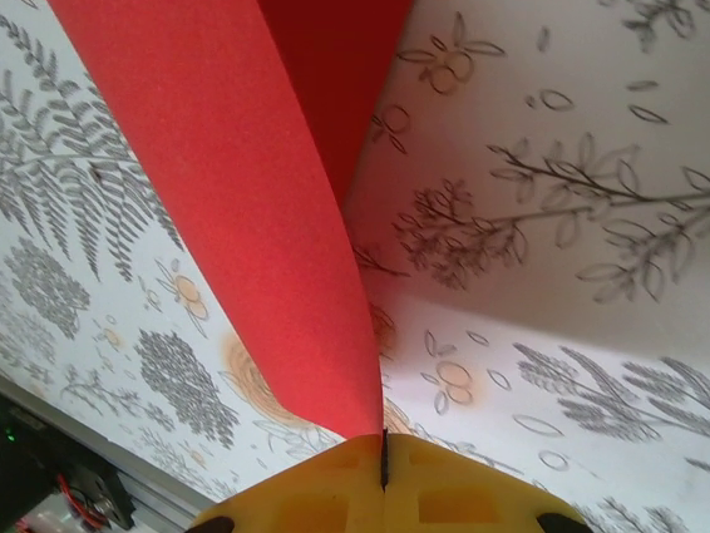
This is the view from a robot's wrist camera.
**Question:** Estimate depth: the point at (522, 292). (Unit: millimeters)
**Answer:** 101 mm.

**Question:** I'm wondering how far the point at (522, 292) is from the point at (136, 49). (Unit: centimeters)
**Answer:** 9.8 cm.

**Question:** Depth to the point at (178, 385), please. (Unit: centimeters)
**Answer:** 21.5 cm.

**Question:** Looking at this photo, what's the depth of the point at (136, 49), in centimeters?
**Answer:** 10.8 cm.

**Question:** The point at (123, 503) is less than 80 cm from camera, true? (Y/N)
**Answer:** Y.

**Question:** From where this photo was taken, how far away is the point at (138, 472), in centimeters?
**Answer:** 31.4 cm.

